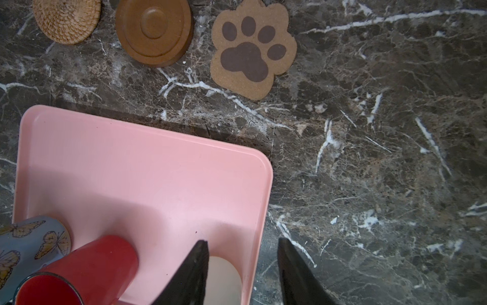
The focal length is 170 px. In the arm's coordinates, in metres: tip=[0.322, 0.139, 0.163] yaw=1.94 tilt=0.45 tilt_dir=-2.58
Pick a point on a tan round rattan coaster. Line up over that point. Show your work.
Tan round rattan coaster: at (66, 19)
Spot straight below the gripper: (251, 186)
Offset right in the image ≈ -0.270 m
Offset up in the image ≈ 0.228 m
Image right, in the arm's axes = (cos(yaw), sin(yaw)) = (cos(1.94), sin(1.94)) = (-0.361, 0.933)
Image up, in the arm's axes = (-sin(yaw), cos(yaw)) = (-0.933, -0.361)
Move = offset right × image right + offset up × image up = -0.270 × (-0.361, 0.933) + 0.228 × (-0.933, -0.361) = (-0.115, -0.334) m
Goal = tip + move = (0.322, 0.139) + (-0.115, -0.334) = (0.207, -0.195) m
Distance to move = √((-0.115)² + (-0.334)²) = 0.353 m
Lined up before the move (within 0.02 m)? 0.353 ≥ 0.02, so no
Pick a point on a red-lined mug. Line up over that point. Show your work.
Red-lined mug: at (92, 275)
Spot straight below the gripper: (251, 186)
Offset right in the image ≈ -0.183 m
Offset up in the image ≈ -0.086 m
Image right, in the arm's axes = (cos(yaw), sin(yaw)) = (cos(1.94), sin(1.94)) = (-0.361, 0.933)
Image up, in the arm's axes = (-sin(yaw), cos(yaw)) = (-0.933, -0.361)
Move = offset right × image right + offset up × image up = -0.183 × (-0.361, 0.933) + (-0.086) × (-0.933, -0.361) = (0.146, -0.140) m
Goal = tip + move = (0.322, 0.139) + (0.146, -0.140) = (0.468, -0.001) m
Distance to move = √(0.146² + (-0.140)²) = 0.202 m
Lined up before the move (within 0.02 m)? 0.202 ≥ 0.02, so no
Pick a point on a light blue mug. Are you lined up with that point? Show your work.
Light blue mug: at (44, 240)
Spot straight below the gripper: (251, 186)
Offset right in the image ≈ -0.288 m
Offset up in the image ≈ -0.068 m
Image right, in the arm's axes = (cos(yaw), sin(yaw)) = (cos(1.94), sin(1.94)) = (-0.361, 0.933)
Image up, in the arm's axes = (-sin(yaw), cos(yaw)) = (-0.933, -0.361)
Move = offset right × image right + offset up × image up = -0.288 × (-0.361, 0.933) + (-0.068) × (-0.933, -0.361) = (0.167, -0.244) m
Goal = tip + move = (0.322, 0.139) + (0.167, -0.244) = (0.489, -0.105) m
Distance to move = √(0.167² + (-0.244)²) = 0.296 m
Lined up (within 0.02 m)? 0.296 ≥ 0.02, so no
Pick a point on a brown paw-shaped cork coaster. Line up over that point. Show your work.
Brown paw-shaped cork coaster: at (256, 46)
Spot straight below the gripper: (251, 186)
Offset right in the image ≈ 0.007 m
Offset up in the image ≈ 0.179 m
Image right, in the arm's axes = (cos(yaw), sin(yaw)) = (cos(1.94), sin(1.94)) = (-0.361, 0.933)
Image up, in the arm's axes = (-sin(yaw), cos(yaw)) = (-0.933, -0.361)
Move = offset right × image right + offset up × image up = 0.007 × (-0.361, 0.933) + 0.179 × (-0.933, -0.361) = (-0.170, -0.058) m
Goal = tip + move = (0.322, 0.139) + (-0.170, -0.058) = (0.152, 0.081) m
Distance to move = √((-0.170)² + (-0.058)²) = 0.180 m
Lined up before the move (within 0.02 m)? 0.180 ≥ 0.02, so no
